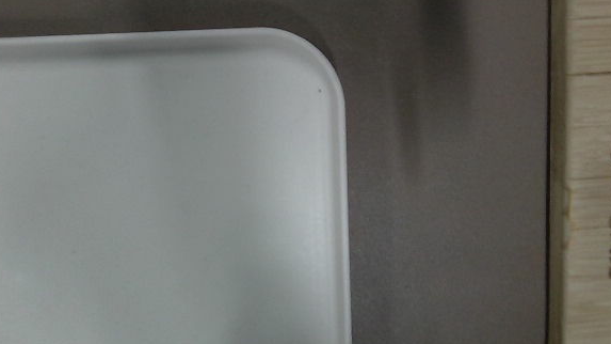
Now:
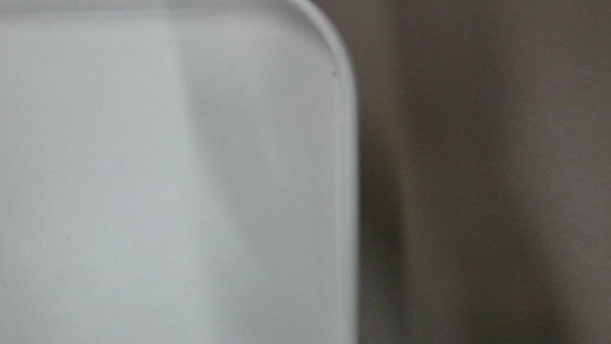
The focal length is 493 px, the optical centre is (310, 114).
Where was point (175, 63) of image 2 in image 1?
out of view
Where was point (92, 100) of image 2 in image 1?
out of view
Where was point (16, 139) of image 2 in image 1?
out of view
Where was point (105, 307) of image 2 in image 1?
out of view
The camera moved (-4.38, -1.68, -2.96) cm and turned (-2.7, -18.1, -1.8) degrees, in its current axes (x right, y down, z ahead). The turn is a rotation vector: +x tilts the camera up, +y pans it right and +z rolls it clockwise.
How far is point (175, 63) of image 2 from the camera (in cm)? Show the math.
Match in image 1: out of view, so can't triangulate
Depth by eye ≈ 19.0 cm
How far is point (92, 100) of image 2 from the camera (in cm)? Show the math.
Match in image 1: out of view, so can't triangulate
Depth by eye ≈ 20.1 cm
